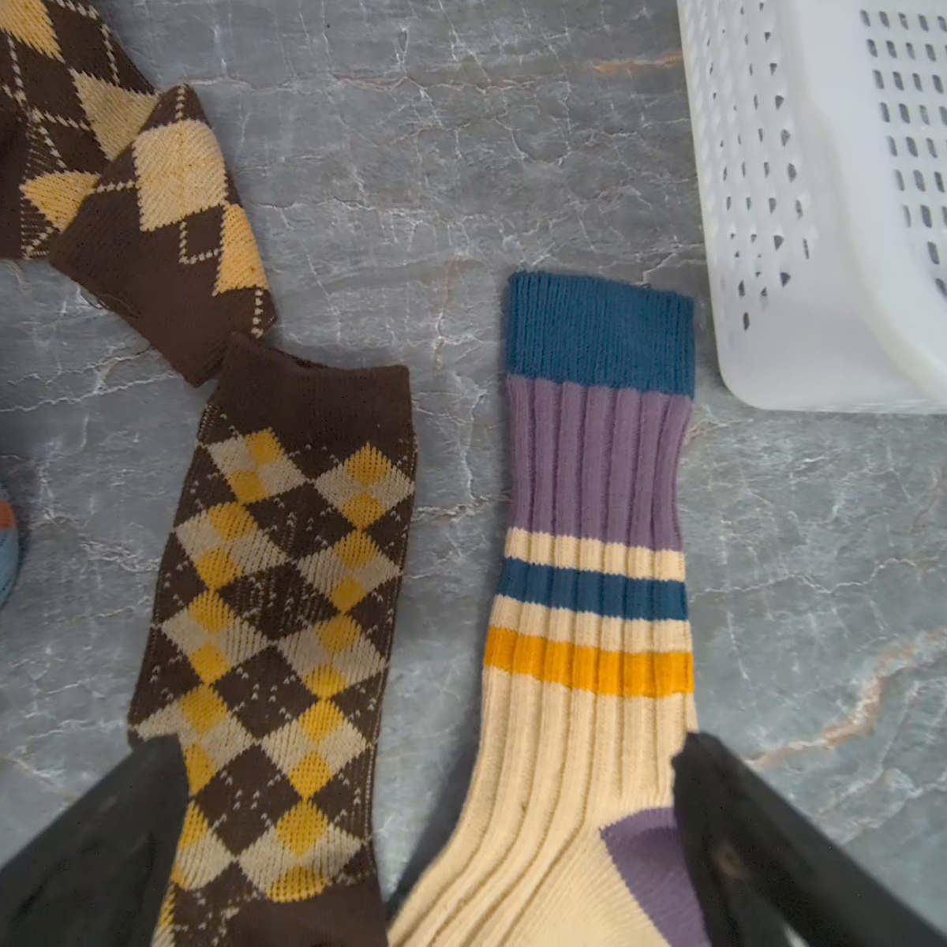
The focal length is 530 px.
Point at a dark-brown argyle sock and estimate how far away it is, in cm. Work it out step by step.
Position in the image: (265, 662)
Endpoints: (149, 638), (389, 652)
Apparent span = sqrt((389 - 149)^2 + (652 - 638)^2) = 240 px
Actual span: about 7.7 cm
Distance from the camera = focal length * actual span / apparent span = 530 * 7.7 / 240 = 17.0 cm
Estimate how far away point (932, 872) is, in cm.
18.0
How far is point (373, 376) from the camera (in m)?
0.178
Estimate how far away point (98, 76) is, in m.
0.191
